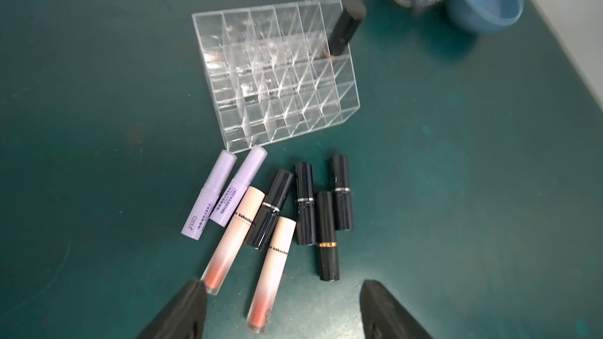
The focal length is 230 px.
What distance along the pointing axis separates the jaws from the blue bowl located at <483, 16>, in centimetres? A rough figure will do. About 31 centimetres
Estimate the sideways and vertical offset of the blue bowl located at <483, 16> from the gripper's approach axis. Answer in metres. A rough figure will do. 0.28 metres to the right and 0.11 metres up
